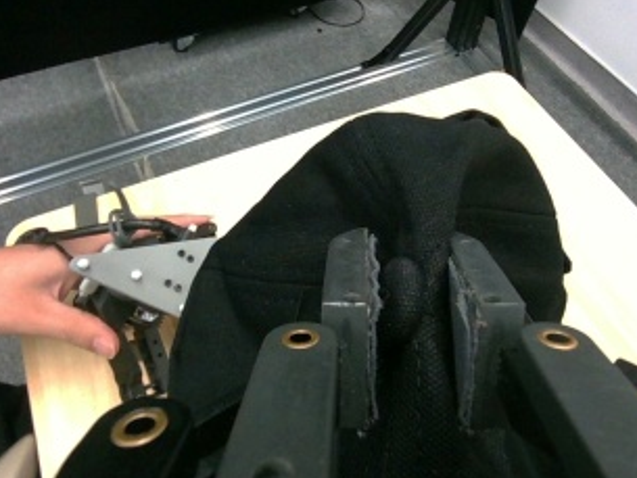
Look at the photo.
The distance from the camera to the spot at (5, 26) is 116.0 centimeters.
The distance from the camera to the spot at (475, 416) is 7.9 centimeters.
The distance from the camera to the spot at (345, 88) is 141.5 centimeters.
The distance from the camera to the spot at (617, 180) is 124.8 centimeters.
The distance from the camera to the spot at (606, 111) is 138.4 centimeters.
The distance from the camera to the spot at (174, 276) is 28.9 centimeters.
